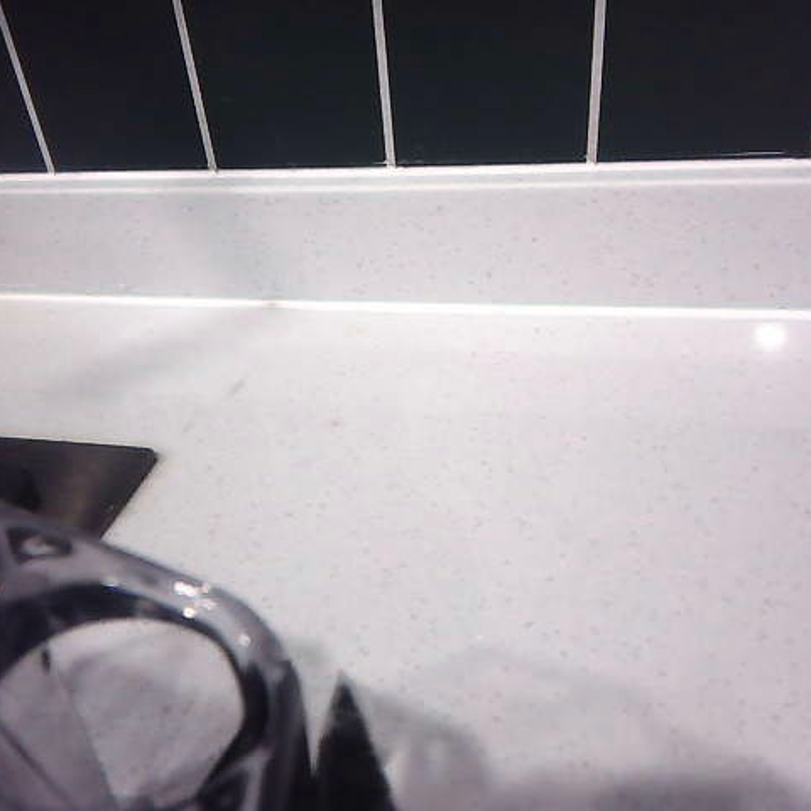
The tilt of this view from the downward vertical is 56°.
